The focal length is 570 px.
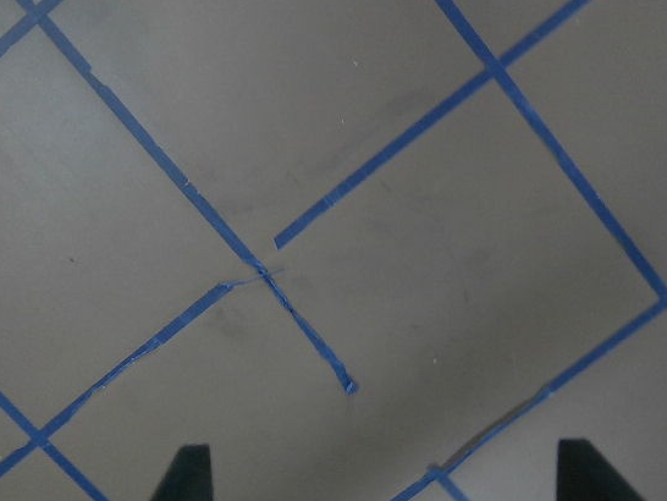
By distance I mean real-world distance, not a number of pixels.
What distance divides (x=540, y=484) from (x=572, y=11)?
382mm

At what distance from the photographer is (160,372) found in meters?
0.466

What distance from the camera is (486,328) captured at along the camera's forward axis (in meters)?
0.459

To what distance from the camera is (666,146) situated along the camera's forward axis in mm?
432

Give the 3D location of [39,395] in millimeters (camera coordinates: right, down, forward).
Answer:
(-243, 120, 470)

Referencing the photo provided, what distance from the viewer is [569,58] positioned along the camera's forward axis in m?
0.422

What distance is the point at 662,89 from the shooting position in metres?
0.425

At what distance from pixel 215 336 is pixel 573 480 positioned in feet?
1.185

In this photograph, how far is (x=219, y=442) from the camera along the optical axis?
0.477 meters

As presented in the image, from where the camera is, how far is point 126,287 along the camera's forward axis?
45.4cm

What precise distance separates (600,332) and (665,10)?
250 mm

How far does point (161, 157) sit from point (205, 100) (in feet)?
0.180

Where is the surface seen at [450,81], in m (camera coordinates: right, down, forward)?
(0.088, -0.127, 0.425)

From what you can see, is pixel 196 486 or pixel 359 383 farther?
pixel 359 383

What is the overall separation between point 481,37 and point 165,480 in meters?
0.389

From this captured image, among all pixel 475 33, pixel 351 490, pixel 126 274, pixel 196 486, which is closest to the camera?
pixel 196 486

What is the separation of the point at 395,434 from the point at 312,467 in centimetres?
7.6

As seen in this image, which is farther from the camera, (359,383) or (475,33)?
(359,383)

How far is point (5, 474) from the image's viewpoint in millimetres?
483

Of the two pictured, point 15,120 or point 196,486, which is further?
point 15,120

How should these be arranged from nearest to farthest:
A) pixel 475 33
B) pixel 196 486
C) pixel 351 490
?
pixel 196 486 < pixel 475 33 < pixel 351 490

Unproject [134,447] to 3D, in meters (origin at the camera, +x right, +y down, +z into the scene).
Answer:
(-0.167, 0.166, 0.478)

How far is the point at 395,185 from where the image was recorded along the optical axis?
439mm
